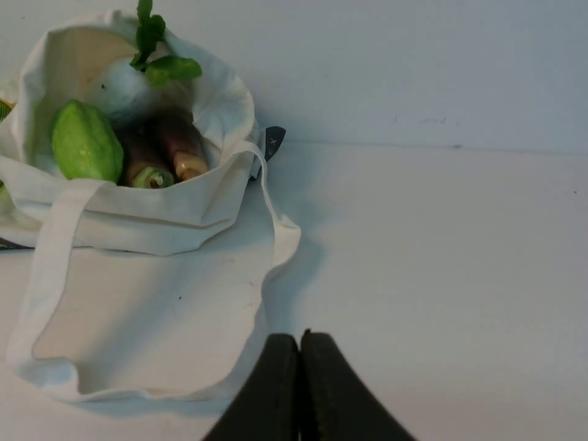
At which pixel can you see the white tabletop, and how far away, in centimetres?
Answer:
(448, 263), 41 centimetres
